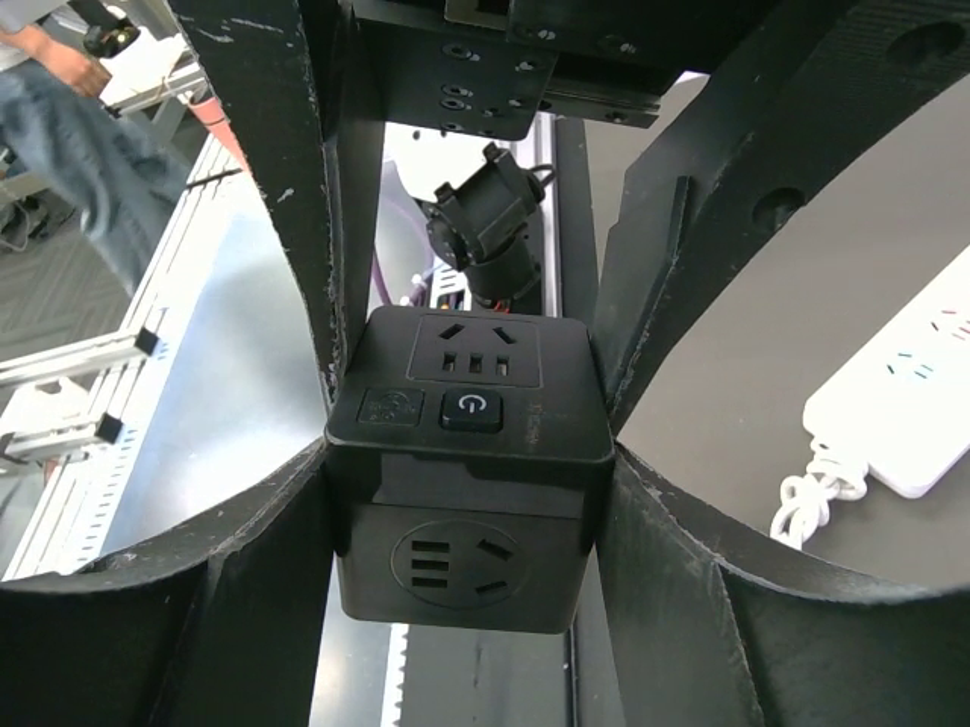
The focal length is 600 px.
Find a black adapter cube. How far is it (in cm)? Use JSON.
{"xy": [470, 439], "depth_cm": 11.9}
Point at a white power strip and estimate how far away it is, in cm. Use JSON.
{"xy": [890, 417], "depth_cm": 35.5}
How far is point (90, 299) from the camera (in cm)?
249.5
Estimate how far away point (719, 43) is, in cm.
9.8
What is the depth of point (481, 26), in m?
0.107
